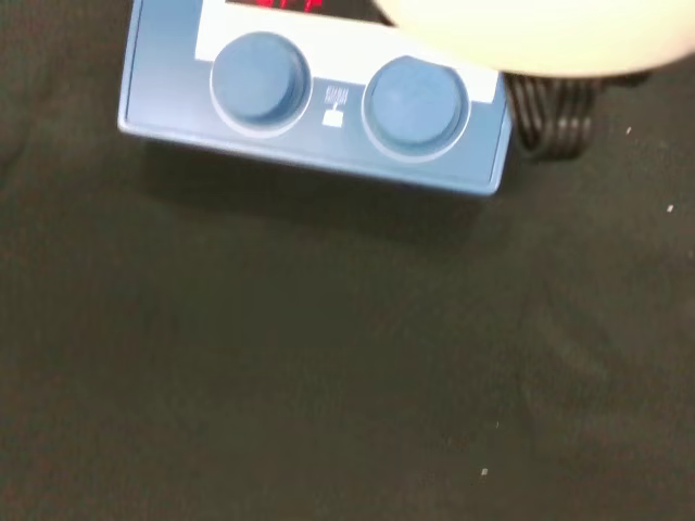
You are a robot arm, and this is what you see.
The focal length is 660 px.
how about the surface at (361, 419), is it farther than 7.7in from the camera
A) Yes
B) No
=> A
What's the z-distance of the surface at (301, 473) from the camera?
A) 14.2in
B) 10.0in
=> B
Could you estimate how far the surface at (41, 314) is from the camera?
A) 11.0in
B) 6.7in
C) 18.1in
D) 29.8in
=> A
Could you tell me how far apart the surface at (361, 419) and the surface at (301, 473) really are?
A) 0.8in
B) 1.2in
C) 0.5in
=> B
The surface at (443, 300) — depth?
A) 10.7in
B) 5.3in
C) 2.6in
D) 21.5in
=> A
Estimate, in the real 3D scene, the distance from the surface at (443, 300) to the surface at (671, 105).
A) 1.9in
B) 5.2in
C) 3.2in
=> B
